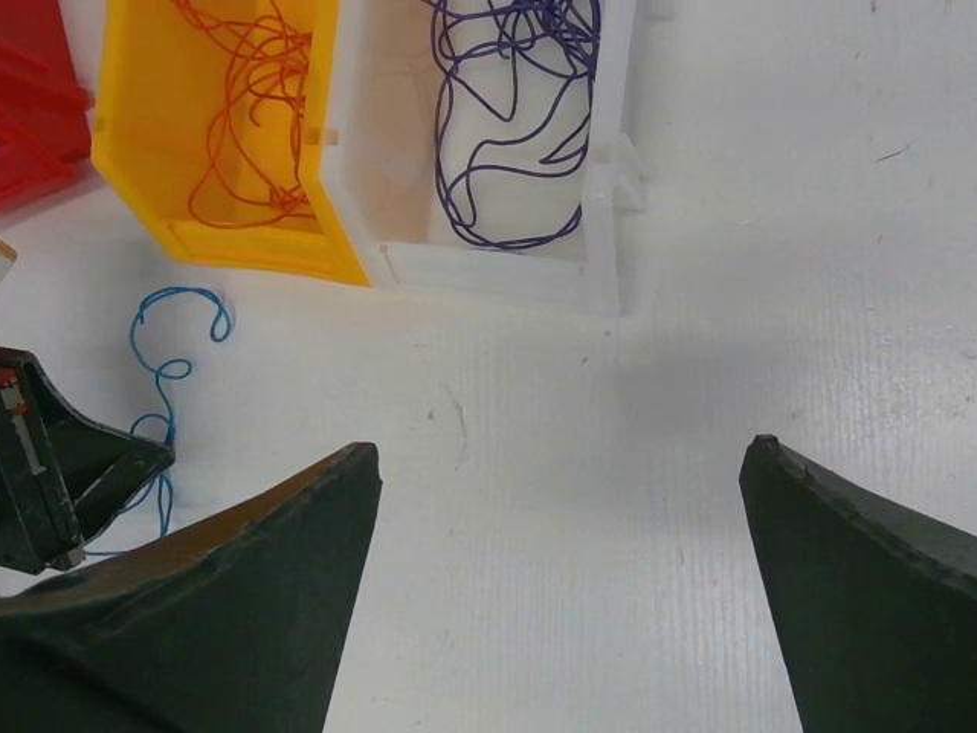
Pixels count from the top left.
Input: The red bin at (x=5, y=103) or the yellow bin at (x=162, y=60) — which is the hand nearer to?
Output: The yellow bin
